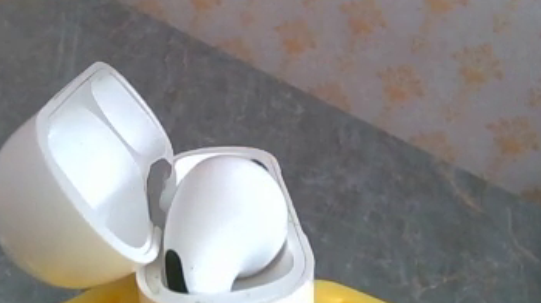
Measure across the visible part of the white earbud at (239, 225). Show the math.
Real size ≈ 1.4 cm
Endpoints: (166, 225), (286, 225)
Size in pixels = 286 − 166 = 120 px
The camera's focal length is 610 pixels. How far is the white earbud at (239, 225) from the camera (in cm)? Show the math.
Depth = focal length × real size ÷ size in pixels = 610 × 1.4 ÷ 120 = 7.1 cm
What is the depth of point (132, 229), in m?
0.07
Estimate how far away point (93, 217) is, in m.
0.06
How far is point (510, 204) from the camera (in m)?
0.64
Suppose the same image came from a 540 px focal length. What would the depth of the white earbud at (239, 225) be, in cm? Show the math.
Depth = focal length × real size ÷ size in pixels = 540 × 1.4 ÷ 120 = 6.3 cm
